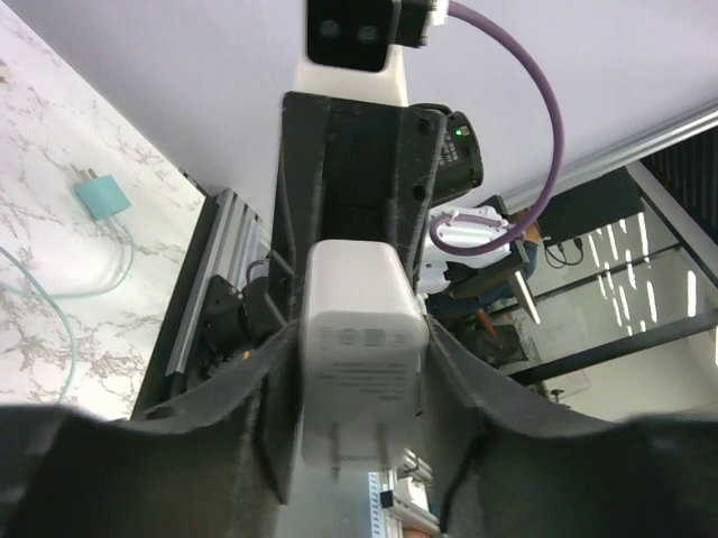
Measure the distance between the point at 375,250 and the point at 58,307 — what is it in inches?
16.17

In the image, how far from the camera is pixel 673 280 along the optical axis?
381.7cm

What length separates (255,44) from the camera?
0.622 meters

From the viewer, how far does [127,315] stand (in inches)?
19.40

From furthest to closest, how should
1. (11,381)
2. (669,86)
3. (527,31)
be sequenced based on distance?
(669,86)
(527,31)
(11,381)

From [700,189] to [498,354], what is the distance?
2.153 m

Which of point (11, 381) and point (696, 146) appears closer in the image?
point (11, 381)

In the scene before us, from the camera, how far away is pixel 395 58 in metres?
0.219

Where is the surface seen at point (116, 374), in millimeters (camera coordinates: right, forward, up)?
(-259, 452, -108)

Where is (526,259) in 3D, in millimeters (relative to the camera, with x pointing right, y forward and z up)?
(190, 517, 13)

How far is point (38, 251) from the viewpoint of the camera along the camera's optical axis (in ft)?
1.407

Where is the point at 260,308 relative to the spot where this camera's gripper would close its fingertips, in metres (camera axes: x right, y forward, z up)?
(-0.124, 0.378, -0.027)

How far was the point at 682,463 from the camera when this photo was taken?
0.103ft

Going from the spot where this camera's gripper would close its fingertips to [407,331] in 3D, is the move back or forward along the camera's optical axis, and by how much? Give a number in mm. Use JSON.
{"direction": "back", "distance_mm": 36}

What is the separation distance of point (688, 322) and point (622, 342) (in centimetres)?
52.7

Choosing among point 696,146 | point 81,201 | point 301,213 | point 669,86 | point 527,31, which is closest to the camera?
point 301,213

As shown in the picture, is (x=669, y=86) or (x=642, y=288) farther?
(x=642, y=288)

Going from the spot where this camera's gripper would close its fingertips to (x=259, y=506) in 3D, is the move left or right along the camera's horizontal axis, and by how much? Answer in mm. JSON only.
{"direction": "left", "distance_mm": 20}

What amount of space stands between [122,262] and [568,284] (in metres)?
4.317

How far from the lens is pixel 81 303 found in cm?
45.0

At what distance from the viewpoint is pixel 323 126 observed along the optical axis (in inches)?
7.81

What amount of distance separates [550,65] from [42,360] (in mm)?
745

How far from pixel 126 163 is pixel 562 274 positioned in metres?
4.343

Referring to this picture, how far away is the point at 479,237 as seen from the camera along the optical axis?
466 mm

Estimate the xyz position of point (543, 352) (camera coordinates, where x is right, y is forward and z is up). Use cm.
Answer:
(162.4, 399.9, -74.7)

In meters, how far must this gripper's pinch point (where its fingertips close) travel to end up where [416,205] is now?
0.071

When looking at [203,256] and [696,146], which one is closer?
[203,256]
